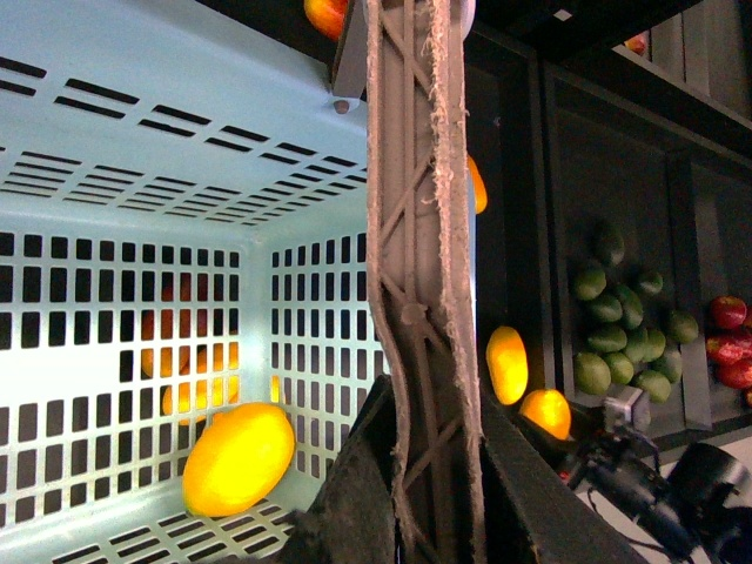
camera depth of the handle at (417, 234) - 3in
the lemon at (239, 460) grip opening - 3in
